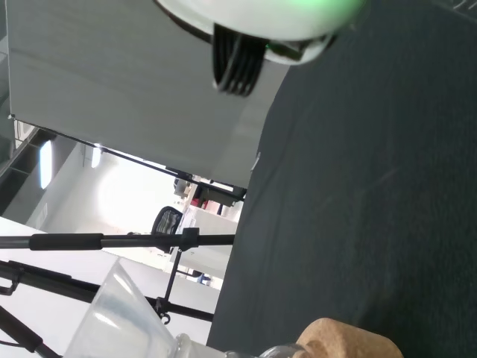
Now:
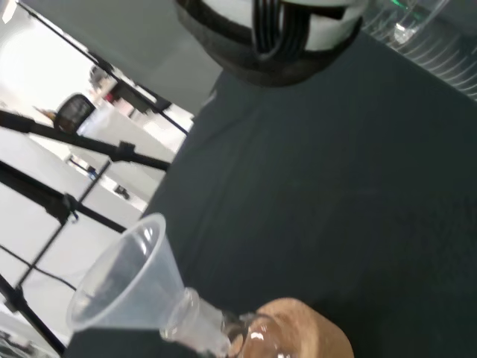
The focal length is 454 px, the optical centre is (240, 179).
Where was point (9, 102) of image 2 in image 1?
hidden
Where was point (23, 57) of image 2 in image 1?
[116, 191]
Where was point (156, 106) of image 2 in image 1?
[235, 194]
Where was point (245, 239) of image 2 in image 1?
[295, 278]
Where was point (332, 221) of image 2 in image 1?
[362, 223]
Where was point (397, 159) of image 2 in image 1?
[408, 128]
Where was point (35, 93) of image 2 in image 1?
[133, 220]
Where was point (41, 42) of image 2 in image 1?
[127, 174]
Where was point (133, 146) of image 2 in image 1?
[197, 229]
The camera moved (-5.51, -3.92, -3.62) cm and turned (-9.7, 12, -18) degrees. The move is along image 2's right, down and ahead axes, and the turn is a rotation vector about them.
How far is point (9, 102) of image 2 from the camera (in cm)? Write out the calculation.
In image 1: hidden, so can't triangulate
Depth ≈ 521.3 cm
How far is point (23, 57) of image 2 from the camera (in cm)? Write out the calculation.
In image 1: (116, 191)
Lens distortion: small
Corrected for the turn = (116, 191) rotated by (9.7, -12, 18) degrees = (19, 53)
Parallax in x = 19 − 23 = -4 px, too small to triangulate
Depth ≈ 547.1 cm
